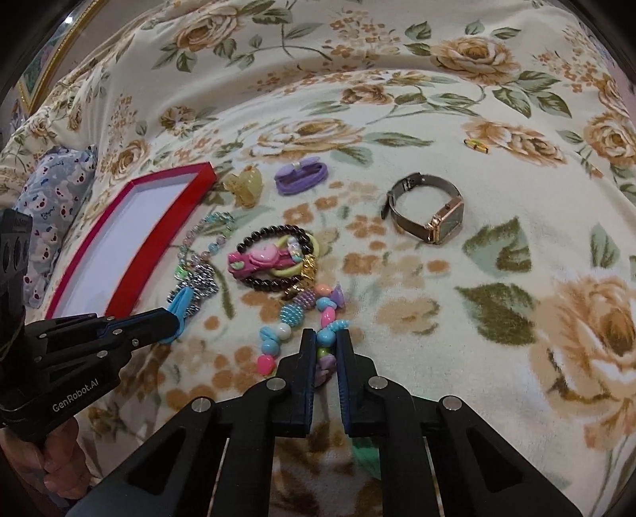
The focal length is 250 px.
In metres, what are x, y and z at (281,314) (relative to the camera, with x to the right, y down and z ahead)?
(-0.024, 0.024, 0.138)

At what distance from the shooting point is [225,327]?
0.148m

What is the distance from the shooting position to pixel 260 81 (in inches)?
15.27

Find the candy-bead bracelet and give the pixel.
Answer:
[306, 322]

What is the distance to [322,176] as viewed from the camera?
0.692ft

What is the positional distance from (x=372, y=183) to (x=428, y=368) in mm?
151

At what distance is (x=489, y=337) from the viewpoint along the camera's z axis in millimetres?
103

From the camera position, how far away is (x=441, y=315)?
0.119 meters

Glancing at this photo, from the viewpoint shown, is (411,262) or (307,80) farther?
(307,80)

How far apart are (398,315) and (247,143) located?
31.5 cm

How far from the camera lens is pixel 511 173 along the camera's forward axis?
0.169 metres

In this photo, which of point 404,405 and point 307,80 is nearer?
point 404,405

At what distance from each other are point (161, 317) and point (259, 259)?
7.9cm

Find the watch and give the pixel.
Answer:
(431,215)

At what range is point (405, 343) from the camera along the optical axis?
0.379 feet

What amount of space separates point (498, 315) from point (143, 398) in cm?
23.0

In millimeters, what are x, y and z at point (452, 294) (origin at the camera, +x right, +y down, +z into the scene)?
(73, 12, 124)

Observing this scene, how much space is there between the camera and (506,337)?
0.100 meters

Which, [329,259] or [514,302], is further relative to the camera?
[329,259]
